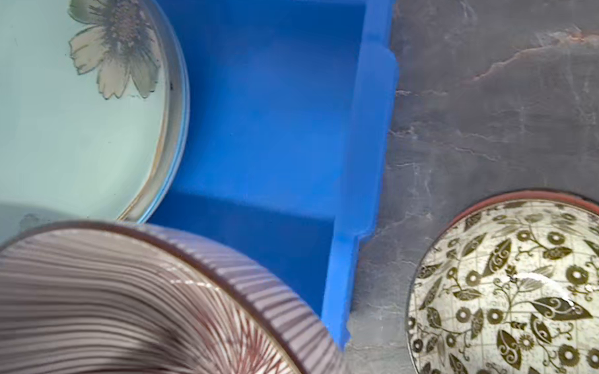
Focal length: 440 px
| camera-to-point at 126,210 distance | 32 cm |
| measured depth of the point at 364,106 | 23 cm |
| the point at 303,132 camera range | 34 cm |
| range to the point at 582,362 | 21 cm |
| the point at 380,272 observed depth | 31 cm |
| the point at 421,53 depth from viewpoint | 32 cm |
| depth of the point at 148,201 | 32 cm |
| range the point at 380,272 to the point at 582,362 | 14 cm |
